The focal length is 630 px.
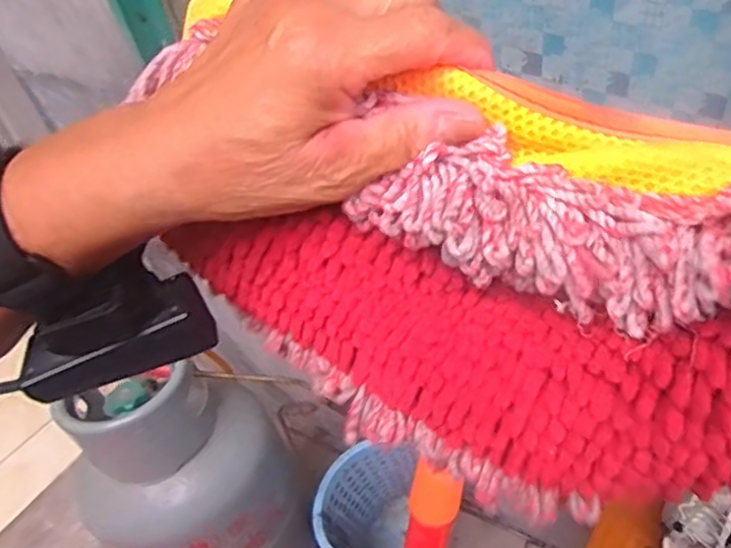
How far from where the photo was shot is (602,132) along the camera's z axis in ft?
0.700

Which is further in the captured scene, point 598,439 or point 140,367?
point 140,367

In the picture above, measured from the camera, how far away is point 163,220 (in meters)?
0.251

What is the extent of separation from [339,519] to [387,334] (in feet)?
3.626

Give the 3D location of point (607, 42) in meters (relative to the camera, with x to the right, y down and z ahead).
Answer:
(0.249, -0.239, 0.609)

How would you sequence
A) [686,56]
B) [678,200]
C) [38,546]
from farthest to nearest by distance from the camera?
[38,546], [686,56], [678,200]

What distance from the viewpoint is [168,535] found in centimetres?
107.2

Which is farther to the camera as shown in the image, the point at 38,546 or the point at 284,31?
the point at 38,546

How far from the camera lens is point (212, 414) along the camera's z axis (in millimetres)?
1089

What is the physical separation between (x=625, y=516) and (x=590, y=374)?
0.924m

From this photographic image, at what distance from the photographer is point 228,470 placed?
1.079m

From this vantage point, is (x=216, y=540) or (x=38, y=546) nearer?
(x=216, y=540)

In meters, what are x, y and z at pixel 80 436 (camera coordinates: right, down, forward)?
(-0.365, 0.216, 0.964)

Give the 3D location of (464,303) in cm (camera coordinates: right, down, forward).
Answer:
(4.0, 1.2, 24.6)

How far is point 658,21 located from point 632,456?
51.4 centimetres

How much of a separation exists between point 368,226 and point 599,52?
48.5 cm

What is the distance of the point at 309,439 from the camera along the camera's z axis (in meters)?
1.609

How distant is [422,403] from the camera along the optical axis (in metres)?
0.257

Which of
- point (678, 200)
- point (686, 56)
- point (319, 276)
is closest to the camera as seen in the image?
point (678, 200)

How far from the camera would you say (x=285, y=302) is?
0.974ft

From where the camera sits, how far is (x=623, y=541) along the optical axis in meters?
0.958

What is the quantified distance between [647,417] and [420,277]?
0.102 metres
